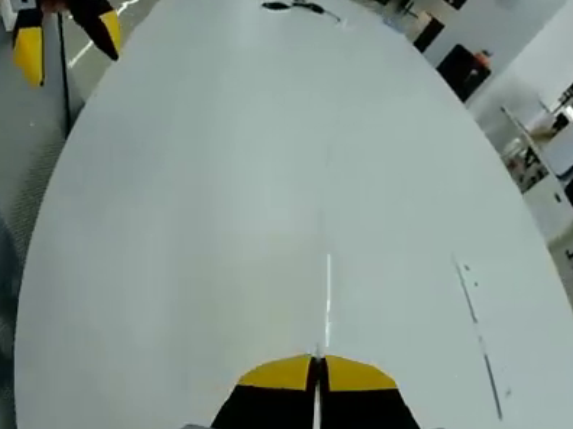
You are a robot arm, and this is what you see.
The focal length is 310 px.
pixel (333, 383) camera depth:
0.084 m.
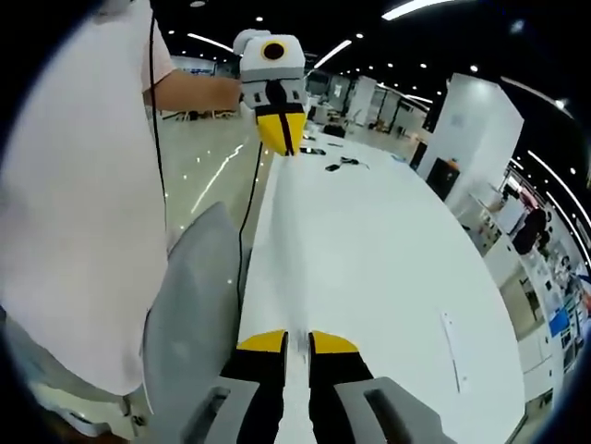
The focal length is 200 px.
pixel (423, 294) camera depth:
0.495 m.
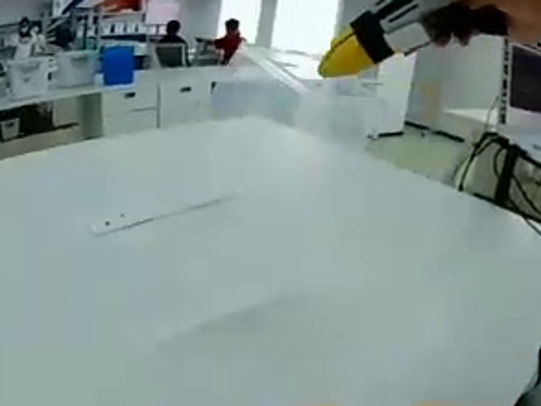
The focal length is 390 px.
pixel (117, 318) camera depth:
0.415 m.
